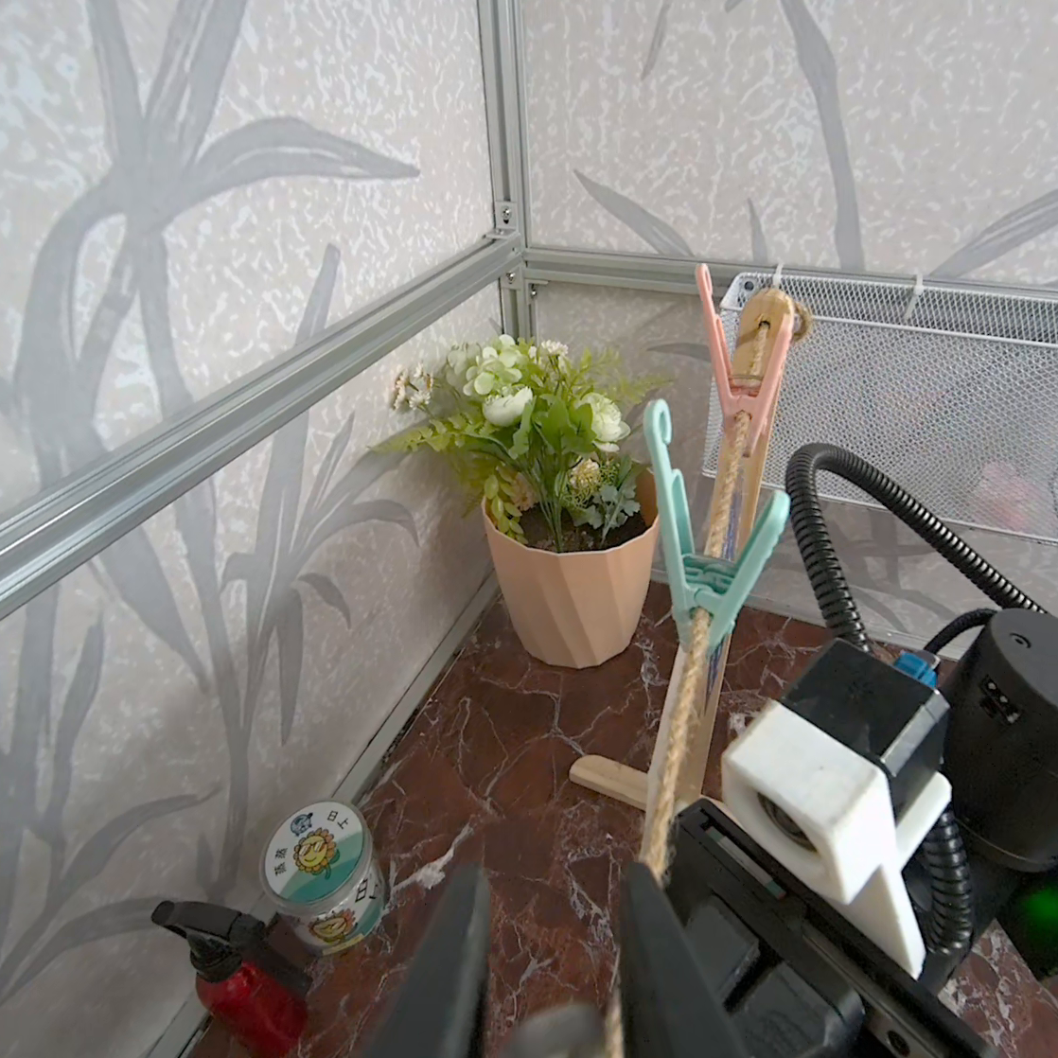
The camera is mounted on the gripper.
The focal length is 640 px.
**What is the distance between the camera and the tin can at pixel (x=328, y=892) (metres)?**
~0.481 metres

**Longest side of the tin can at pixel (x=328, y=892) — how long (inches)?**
~4.3 inches

